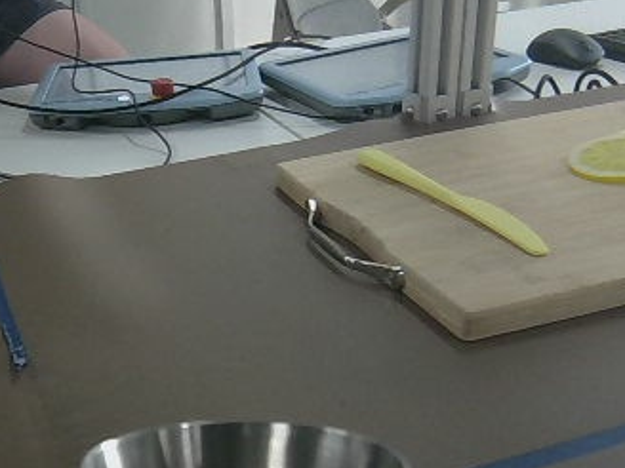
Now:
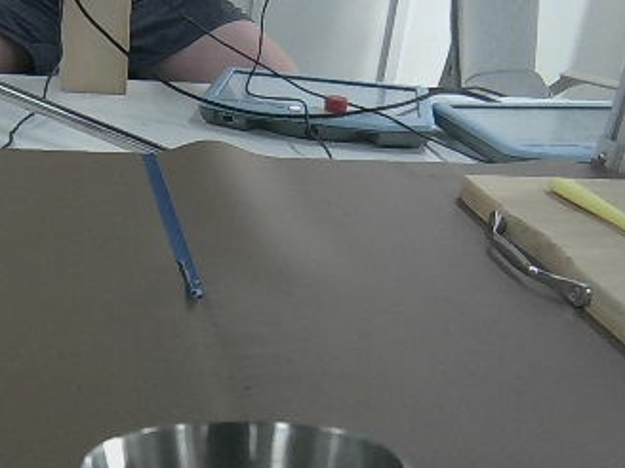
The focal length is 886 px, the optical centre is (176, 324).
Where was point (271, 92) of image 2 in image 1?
[97, 85]
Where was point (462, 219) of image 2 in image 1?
[282, 211]
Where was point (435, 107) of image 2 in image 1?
[262, 68]
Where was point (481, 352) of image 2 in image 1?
[305, 365]
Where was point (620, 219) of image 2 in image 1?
[425, 186]
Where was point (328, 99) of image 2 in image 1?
[154, 83]
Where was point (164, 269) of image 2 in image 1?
out of view
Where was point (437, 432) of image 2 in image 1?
out of view
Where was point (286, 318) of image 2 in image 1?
[114, 370]
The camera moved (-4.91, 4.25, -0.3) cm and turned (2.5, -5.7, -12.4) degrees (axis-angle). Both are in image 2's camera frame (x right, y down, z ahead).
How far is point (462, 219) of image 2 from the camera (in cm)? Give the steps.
Match in image 1: (282, 211)
Lens distortion: small
Corrected for the turn = (282, 211) rotated by (-2.5, 5.7, 12.4) degrees = (390, 283)
Disparity in x = 390 - 462 = -72 px
Pixels from centre = 390 - 176 = 214 px
Depth = (focal length * move right - pixels from centre * move ahead) / disparity = (886 * (-4.91) - 214 * (-0.3)) / (-72) = (-4350.26 - (-64.2)) / (-72) = -4286.06 / (-72) = 59.5 cm
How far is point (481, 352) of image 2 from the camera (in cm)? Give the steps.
Match in image 1: (305, 365)
Lens distortion: small
Corrected for the turn = (305, 365) rotated by (-2.5, 5.7, 12.4) degrees = (380, 442)
Disparity in x = 380 - 481 = -101 px
Pixels from centre = 380 - 176 = 204 px
Depth = (focal length * move right - pixels from centre * move ahead) / disparity = (886 * (-4.91) - 204 * (-0.3)) / (-101) = (-4350.26 - (-61.2)) / (-101) = -4289.06 / (-101) = 42.5 cm
